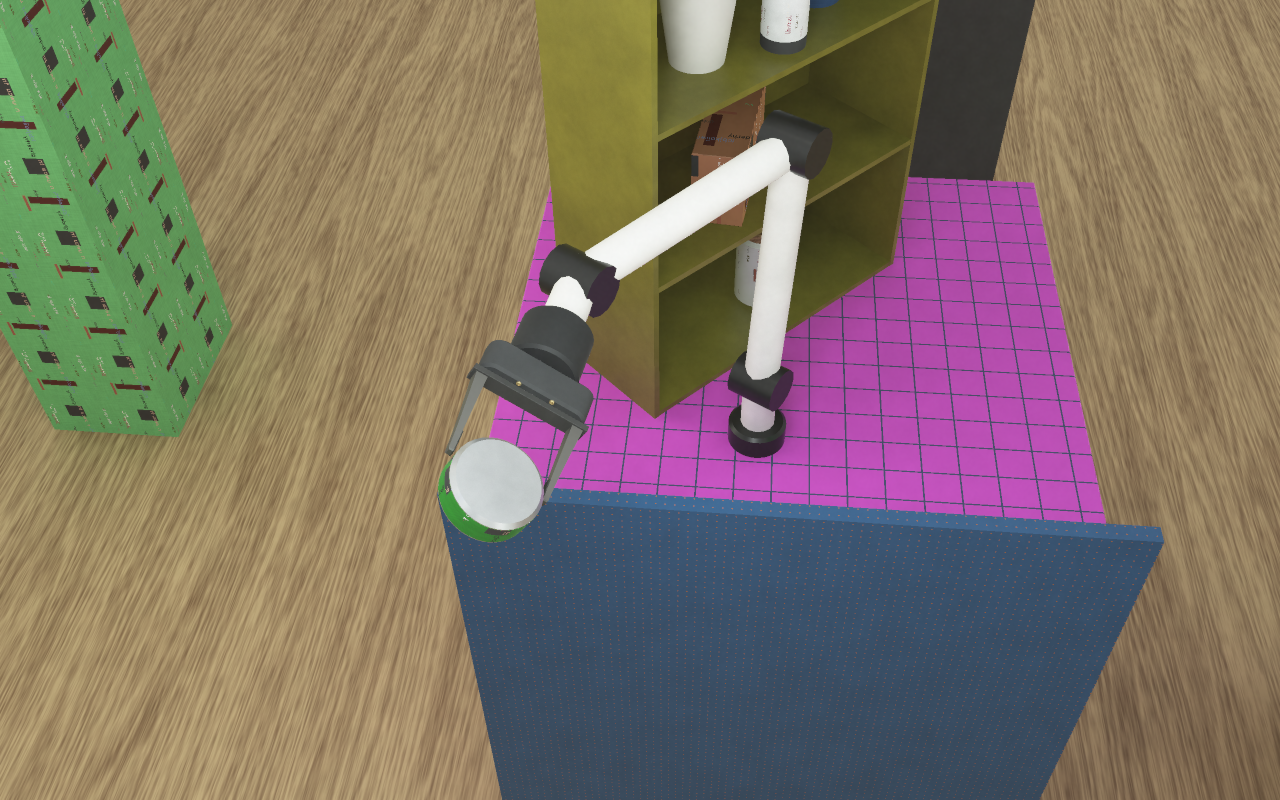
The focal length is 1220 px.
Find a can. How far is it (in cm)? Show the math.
Position in the image: (490, 490)
Opposite edges: (454, 525), (526, 454)
Apparent span = √((526 − 454)² + (525 − 454)²) = 101 px
Actual span ≈ 8.7 cm
Depth = focal length × actual span / apparent span = 1220 × 8.7 / 101 = 105.1 cm
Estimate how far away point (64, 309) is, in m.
2.458
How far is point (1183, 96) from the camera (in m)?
3.606
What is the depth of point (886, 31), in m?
1.540
